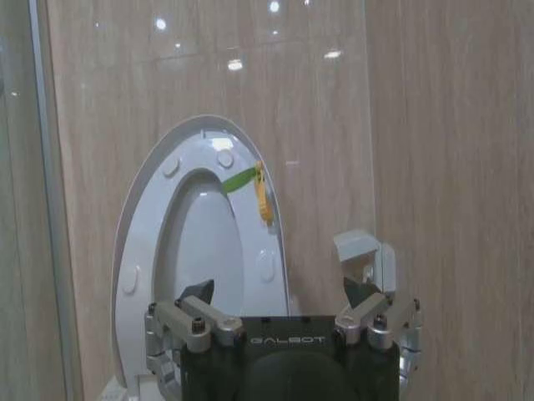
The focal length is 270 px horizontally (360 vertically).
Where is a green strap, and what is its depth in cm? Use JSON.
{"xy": [242, 179], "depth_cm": 60.1}
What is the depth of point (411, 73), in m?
0.587
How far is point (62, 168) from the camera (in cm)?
94.7
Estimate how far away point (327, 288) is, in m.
0.893
